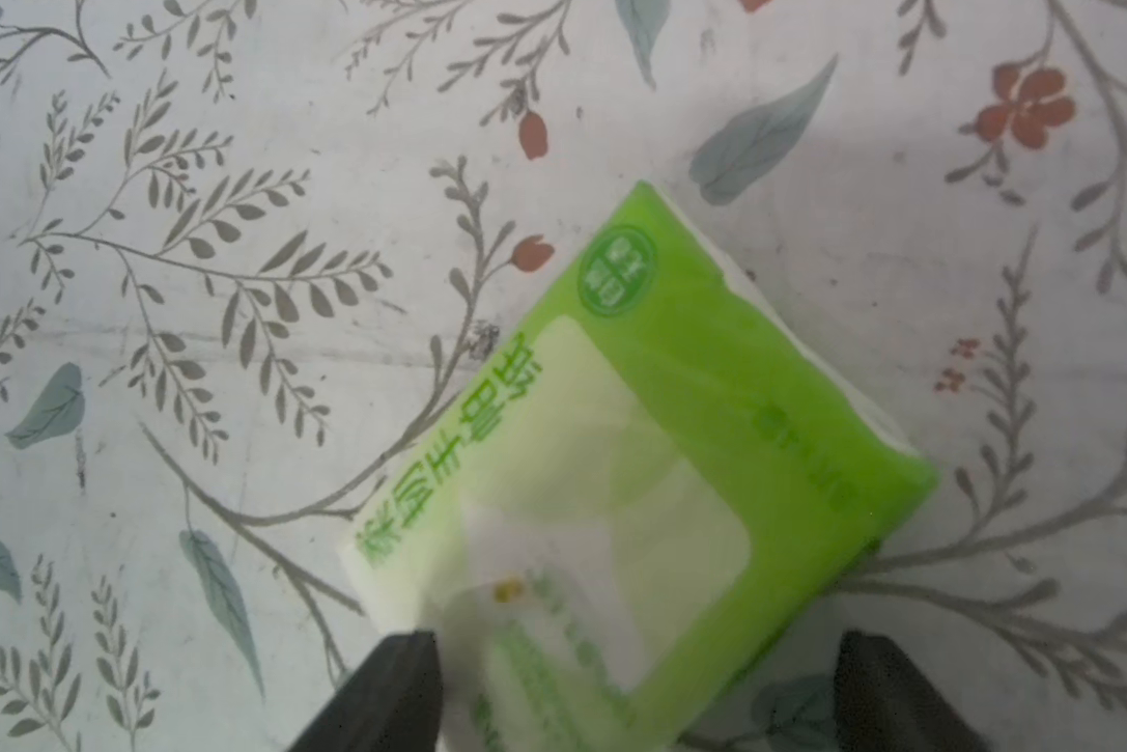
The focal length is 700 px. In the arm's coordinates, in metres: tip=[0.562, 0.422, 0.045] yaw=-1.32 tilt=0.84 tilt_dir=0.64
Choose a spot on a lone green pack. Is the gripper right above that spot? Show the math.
Lone green pack: at (650, 449)
Going straight down, the gripper lands at: (638, 680)
Offset right in the picture ≈ 0.008 m
Offset up in the picture ≈ 0.027 m
Picture right, in the arm's axes = (cos(yaw), sin(yaw)) = (cos(-1.32), sin(-1.32)) = (0.248, -0.969)
Picture up, in the arm's axes = (-sin(yaw), cos(yaw)) = (0.969, 0.248)
Move = offset right × picture right + offset up × picture up = 0.008 × (0.248, -0.969) + 0.027 × (0.969, 0.248) = (0.028, -0.001) m
Goal = tip + move = (0.562, 0.422) + (0.028, -0.001) = (0.590, 0.421) m
Length of the move = √(0.028² + (-0.001)²) = 0.028 m
Lined up (within 0.02 m)? 0.028 ≥ 0.02, so no
